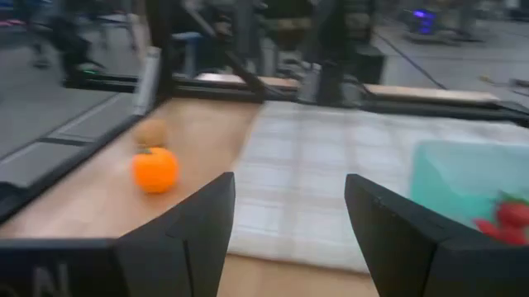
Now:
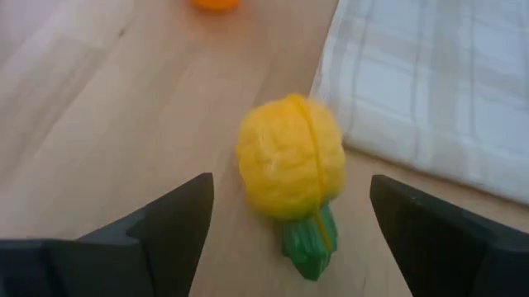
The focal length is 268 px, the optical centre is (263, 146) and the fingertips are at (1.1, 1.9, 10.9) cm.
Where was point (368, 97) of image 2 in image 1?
[242, 224]
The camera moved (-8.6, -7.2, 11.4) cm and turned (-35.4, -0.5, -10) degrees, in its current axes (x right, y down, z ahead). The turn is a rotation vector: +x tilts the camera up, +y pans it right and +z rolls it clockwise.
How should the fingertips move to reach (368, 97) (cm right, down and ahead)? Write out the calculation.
Same point in image 1: (242, 224)
Lens distortion: small
With the camera's turn undone = (242, 224) rotated by (35.4, 0.5, 10) degrees = (246, 49)
Shift in x = 246 - 368 = -122 px
Pixels from centre = 246 - 263 = -17 px
Depth = (focal length * move right - pixels from centre * move ahead) / shift = (268 * (-8.6) - (-17) * 11.4) / (-122) = (-2304.8 - (-193.8)) / (-122) = -2111 / (-122) = 17.3 cm
Right of the camera = (x - centre x) * depth / focal length = (368 - 263) * 17.3 / 268 = 6.8 cm
Down from the camera = (y - centre y) * depth / focal length = (97 - 146) * 17.3 / 268 = -3.2 cm
Offset = (right, down, depth) - fingertips = (6.8, -3.2, 17.3) - (1.1, 1.9, 10.9) = (5.7, -5.1, 6.4) cm
Would the fingertips close on that exact spot? no
